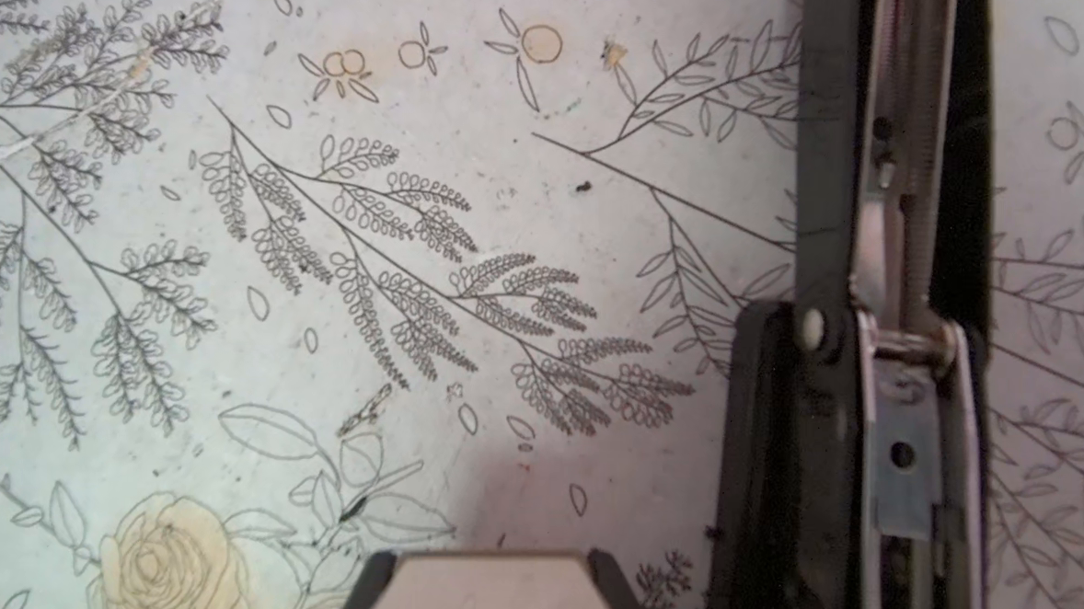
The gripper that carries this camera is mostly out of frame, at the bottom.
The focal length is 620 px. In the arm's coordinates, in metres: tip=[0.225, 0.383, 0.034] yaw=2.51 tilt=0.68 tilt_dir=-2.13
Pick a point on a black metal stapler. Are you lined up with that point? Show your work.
Black metal stapler: pixel (883, 84)
Going straight down, the gripper lands at: (494, 551)
Gap right in the picture ~ 0.065 m
Gap up in the picture ~ 0.074 m
Picture right, in the arm's axes = (cos(yaw), sin(yaw)) = (cos(2.51), sin(2.51)) = (-0.807, 0.590)
Picture up, in the arm's axes = (-sin(yaw), cos(yaw)) = (-0.590, -0.807)
Move = gap right * picture right + gap up * picture up = 0.065 * (-0.807, 0.590) + 0.074 * (-0.590, -0.807) = (-0.096, -0.021) m
New position = tip + move = (0.225, 0.383) + (-0.096, -0.021) = (0.129, 0.362) m
Length of the move = sqrt((-0.096)**2 + (-0.021)**2) = 0.098 m
Lined up (within 0.02 m)? 0.098 >= 0.02, so no
